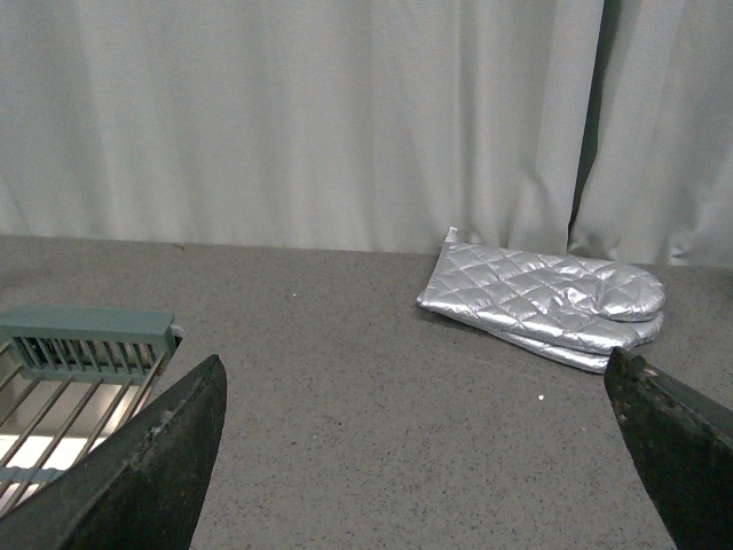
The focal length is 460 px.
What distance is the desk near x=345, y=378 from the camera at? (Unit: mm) Approx. 449 mm.
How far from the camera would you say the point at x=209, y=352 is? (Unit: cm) Approx. 48.0 cm.
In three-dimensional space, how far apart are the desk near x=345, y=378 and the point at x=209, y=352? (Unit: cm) Approx. 14.9 cm.
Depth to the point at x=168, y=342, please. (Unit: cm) Approx. 48.2 cm.
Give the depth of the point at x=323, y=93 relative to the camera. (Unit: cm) Approx. 54.4 cm.
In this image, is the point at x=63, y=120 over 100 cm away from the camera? No.
